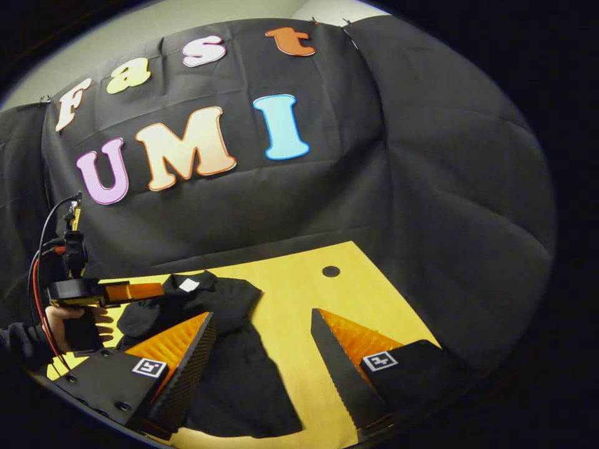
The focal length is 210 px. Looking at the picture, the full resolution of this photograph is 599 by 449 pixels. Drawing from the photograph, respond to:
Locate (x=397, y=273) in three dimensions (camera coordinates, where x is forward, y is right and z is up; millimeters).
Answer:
(993, 539, -274)

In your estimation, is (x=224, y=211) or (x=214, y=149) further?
(x=224, y=211)

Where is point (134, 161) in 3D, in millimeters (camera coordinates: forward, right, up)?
(568, -606, 305)

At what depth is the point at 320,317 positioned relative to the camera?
0.129 metres

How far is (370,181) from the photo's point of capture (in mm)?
844

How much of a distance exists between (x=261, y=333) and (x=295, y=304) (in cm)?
11.8

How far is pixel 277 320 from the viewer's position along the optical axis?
41.0 cm

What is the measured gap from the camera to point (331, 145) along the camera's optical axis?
74.4 cm

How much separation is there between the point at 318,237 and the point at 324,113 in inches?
23.14

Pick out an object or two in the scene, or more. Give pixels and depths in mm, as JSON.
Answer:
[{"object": "table", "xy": [309, 293], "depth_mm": 491}, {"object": "garment", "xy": [235, 373], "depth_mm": 261}]

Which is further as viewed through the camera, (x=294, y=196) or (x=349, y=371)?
(x=294, y=196)

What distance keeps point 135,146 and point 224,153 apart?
0.368 meters

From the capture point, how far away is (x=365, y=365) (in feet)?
0.216

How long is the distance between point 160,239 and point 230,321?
0.575 m

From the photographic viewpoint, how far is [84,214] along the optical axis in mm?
526

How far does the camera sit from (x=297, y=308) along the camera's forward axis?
0.444 m

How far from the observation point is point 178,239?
2.417 ft

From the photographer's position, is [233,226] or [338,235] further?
[338,235]
